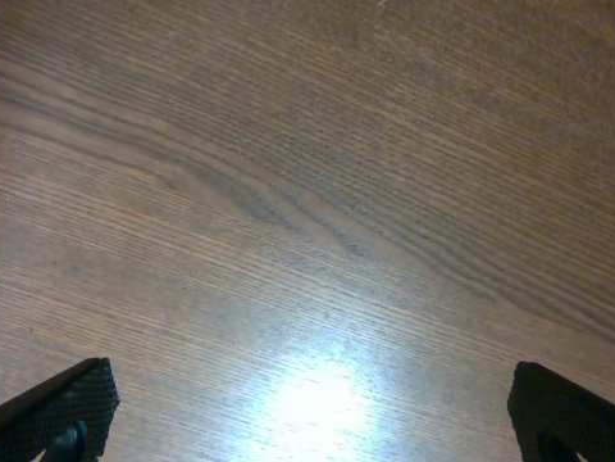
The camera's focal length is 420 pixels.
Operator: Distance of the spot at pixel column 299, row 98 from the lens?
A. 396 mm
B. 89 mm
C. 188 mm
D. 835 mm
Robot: C.
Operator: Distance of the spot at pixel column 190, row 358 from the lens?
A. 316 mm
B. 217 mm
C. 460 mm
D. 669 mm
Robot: B.
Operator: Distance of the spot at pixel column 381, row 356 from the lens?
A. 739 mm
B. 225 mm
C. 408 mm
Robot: B.
